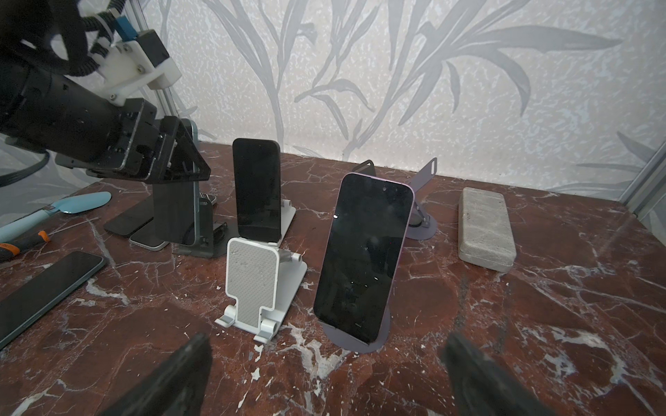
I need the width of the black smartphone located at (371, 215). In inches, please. 2.7 inches
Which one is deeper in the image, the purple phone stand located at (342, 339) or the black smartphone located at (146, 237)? the black smartphone
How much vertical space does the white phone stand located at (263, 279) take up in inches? 3.7 inches
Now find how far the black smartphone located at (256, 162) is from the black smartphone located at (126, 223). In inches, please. 11.6 inches
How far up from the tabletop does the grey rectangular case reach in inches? 1.4 inches
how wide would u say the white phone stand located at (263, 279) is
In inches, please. 3.3 inches
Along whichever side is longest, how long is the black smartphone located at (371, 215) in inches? 5.6 inches
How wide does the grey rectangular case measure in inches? 3.0 inches
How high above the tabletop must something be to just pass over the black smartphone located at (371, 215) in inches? 6.2 inches
